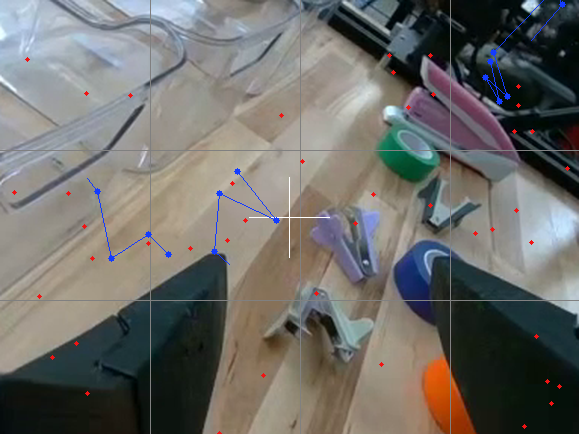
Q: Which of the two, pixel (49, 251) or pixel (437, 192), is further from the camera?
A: pixel (437, 192)
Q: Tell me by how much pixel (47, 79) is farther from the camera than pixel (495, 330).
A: 24.9 cm
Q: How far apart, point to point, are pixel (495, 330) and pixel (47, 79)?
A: 33.8 cm
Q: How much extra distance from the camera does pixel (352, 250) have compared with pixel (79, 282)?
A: 10.5 cm
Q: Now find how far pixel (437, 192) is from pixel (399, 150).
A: 5.5 cm
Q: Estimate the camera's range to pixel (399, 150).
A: 47.8 cm
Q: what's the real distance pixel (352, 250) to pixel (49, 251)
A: 19.3 cm
